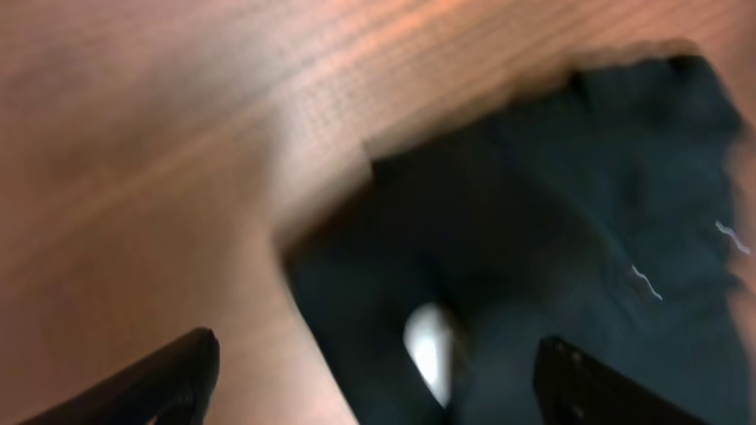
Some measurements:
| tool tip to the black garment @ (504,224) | 4.7 in |
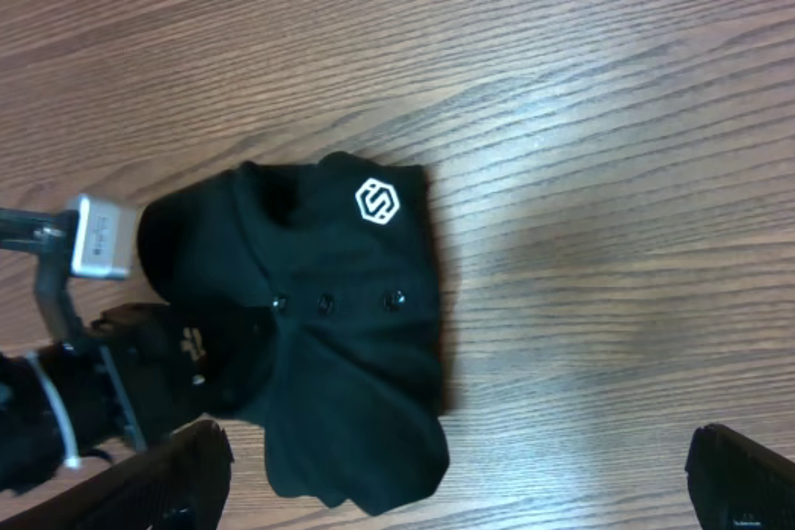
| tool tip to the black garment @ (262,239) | 9.9 in |
